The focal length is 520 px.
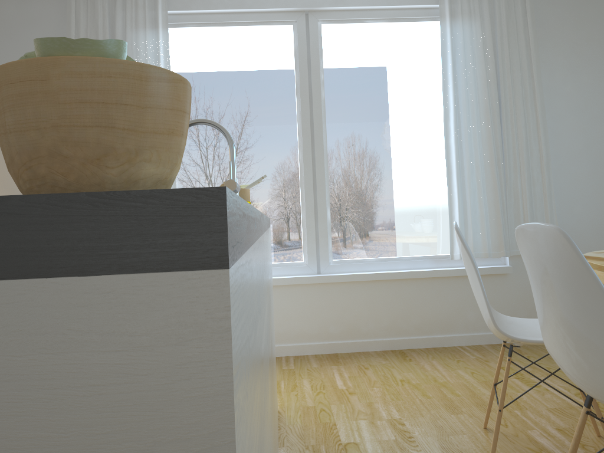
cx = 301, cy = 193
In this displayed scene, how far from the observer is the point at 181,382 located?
246 millimetres

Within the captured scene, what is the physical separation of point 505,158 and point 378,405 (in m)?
2.00

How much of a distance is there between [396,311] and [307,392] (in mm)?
1086

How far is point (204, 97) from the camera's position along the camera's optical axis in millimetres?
3785

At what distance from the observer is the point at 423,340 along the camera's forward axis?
3670mm

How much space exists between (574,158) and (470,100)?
899 mm

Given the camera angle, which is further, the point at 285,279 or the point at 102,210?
the point at 285,279

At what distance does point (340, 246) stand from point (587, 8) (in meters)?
2.55

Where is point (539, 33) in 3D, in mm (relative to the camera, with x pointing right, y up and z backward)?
(1750, 1176, -3847)

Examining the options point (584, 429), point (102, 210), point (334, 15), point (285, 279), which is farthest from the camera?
point (334, 15)

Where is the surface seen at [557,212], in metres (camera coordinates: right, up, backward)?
(1.85, -0.13, -3.78)

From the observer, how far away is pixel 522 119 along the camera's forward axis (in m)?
3.72

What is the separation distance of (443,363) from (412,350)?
1.26ft

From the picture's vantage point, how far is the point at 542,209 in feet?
12.2

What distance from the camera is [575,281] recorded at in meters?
1.21

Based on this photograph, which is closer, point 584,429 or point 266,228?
point 266,228

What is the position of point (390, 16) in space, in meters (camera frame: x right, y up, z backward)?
(0.66, 1.31, -3.86)

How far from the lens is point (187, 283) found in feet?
0.82

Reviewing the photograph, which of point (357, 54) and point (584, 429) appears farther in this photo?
point (357, 54)

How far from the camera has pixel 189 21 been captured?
149 inches

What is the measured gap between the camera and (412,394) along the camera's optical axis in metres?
2.73

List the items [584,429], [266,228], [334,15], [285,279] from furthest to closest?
[334,15]
[285,279]
[584,429]
[266,228]

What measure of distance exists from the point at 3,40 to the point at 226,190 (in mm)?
4099
